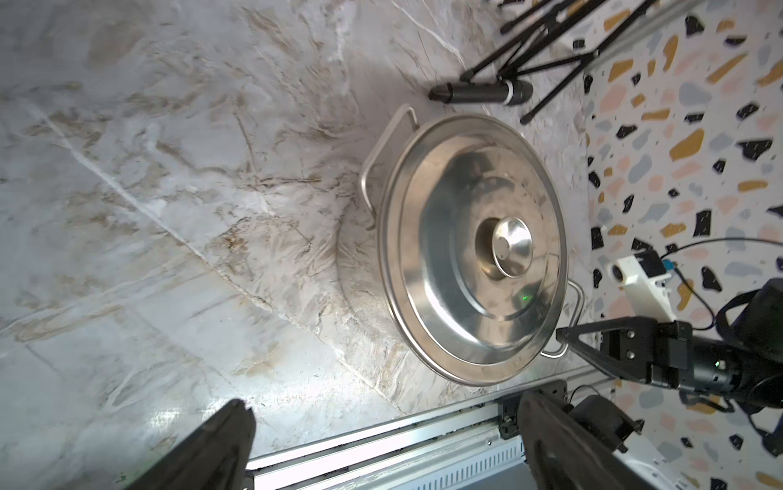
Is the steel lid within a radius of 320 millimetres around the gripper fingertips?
yes
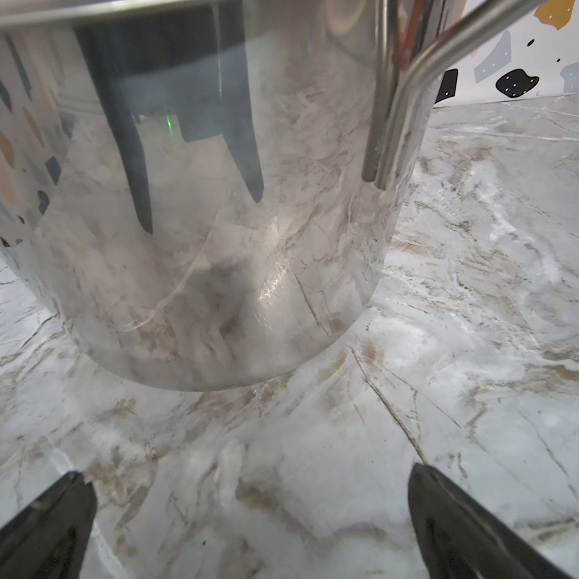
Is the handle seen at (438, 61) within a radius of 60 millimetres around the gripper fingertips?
no
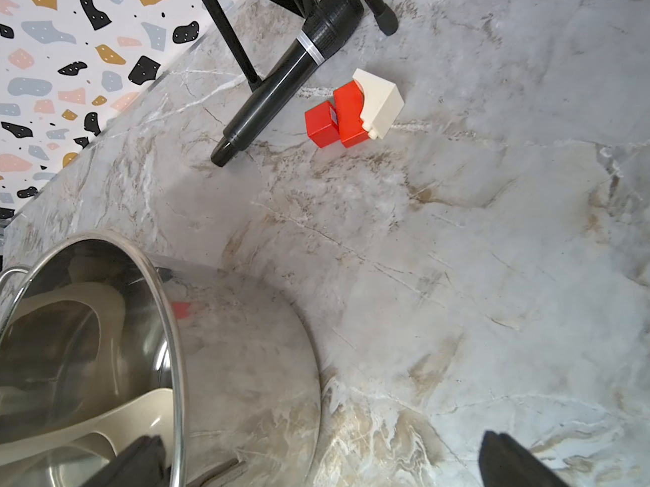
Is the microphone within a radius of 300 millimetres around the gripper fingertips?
no
